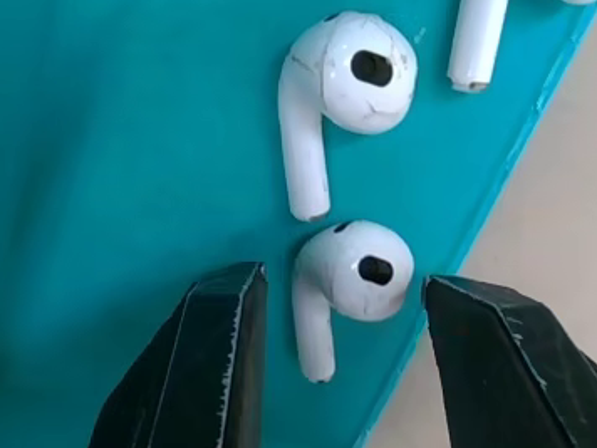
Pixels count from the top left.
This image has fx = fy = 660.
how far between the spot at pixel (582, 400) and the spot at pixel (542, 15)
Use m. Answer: Around 0.054m, point to point.
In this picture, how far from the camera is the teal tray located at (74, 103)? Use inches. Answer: Roughly 3.7in.
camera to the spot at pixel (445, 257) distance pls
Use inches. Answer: Its depth is about 4.2in.
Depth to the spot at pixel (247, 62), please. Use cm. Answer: Estimated at 9.4cm.
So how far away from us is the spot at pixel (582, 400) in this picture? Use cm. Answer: Roughly 6.5cm.
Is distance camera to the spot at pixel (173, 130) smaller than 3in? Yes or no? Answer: no
